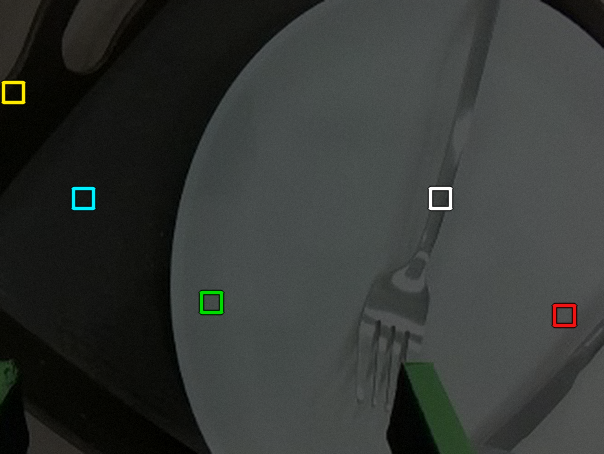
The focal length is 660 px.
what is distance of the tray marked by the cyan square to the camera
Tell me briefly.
Looks like 23.5 centimeters.
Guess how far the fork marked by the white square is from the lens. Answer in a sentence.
It's 26.1 centimeters away.
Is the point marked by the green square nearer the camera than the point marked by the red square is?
yes
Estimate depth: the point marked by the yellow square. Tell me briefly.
Estimated at 20.7 centimeters.
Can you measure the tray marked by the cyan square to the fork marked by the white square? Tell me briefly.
About 13.8 centimeters.
